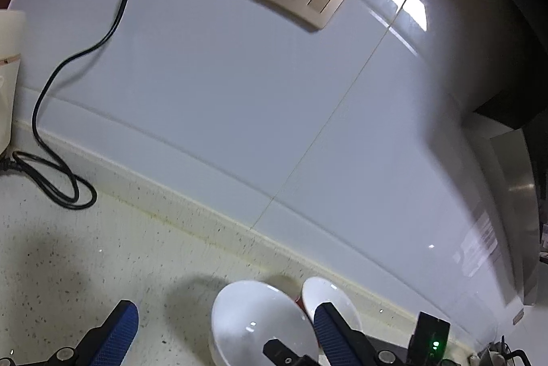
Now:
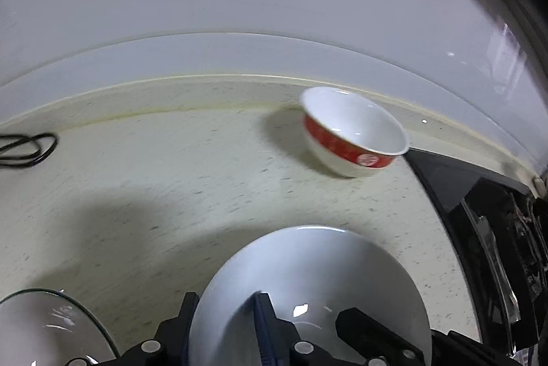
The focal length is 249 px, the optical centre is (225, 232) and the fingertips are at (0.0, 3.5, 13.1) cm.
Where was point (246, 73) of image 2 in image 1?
[268, 238]
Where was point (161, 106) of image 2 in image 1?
[192, 229]
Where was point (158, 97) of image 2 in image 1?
[194, 221]
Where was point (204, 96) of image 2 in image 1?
[229, 240]
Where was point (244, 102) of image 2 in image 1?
[254, 259]
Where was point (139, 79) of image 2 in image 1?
[188, 197]
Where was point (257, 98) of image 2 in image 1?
[266, 261]
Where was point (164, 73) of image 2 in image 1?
[210, 205]
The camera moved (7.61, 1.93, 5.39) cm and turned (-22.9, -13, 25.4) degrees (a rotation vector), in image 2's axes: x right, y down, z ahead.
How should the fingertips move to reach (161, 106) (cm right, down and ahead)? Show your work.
In image 1: (192, 229)
Lens distortion: too large to triangulate
Depth by eye ≈ 25.6 cm
Right of the camera ≈ -7.5 cm
Down from the camera ≈ -14.7 cm
From the fingertips = (right, down, depth) - fingertips = (-7.5, -14.7, 25.6) - (0.0, 3.5, 13.1) = (-7.5, -18.2, 12.5) cm
Between the fingers? no
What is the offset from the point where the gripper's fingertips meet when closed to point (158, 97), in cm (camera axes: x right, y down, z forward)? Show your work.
In image 1: (194, 221)
Lens distortion: too large to triangulate
Depth by eye ≈ 24.7 cm
Right of the camera ≈ -7.7 cm
Down from the camera ≈ -15.5 cm
From the fingertips = (right, down, depth) - fingertips = (-7.7, -15.5, 24.7) - (0.0, 3.5, 13.1) = (-7.7, -19.0, 11.6) cm
Between the fingers? no
